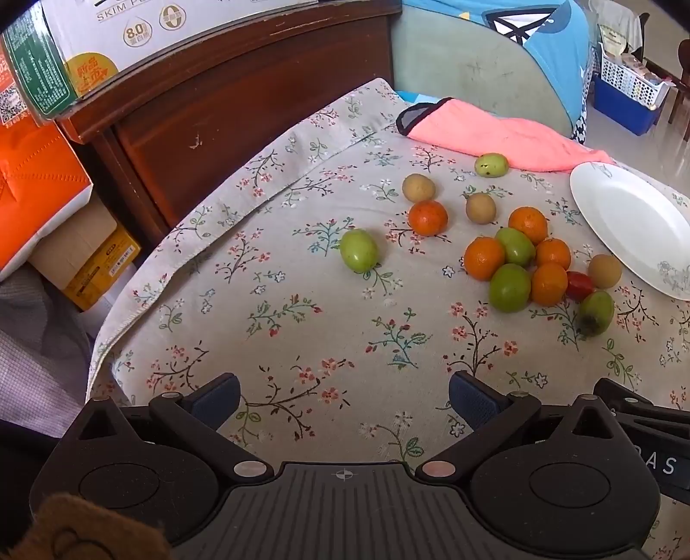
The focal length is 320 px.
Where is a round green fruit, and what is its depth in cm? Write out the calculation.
Pixel: (358, 247)
Endpoints: (349, 230), (368, 269)
Size in the image = sqrt((368 - 349)^2 + (269 - 230)^2) = 43 px
Real size: about 3.2 cm
Depth = focal length * real size / size in the image = 320 * 3.2 / 43 = 23.8 cm
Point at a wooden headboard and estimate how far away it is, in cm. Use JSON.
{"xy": [176, 125], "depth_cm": 23.7}
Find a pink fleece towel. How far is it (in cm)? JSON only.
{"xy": [456, 125], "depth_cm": 32.2}
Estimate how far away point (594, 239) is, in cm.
23.2
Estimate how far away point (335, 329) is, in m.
0.22
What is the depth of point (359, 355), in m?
0.21
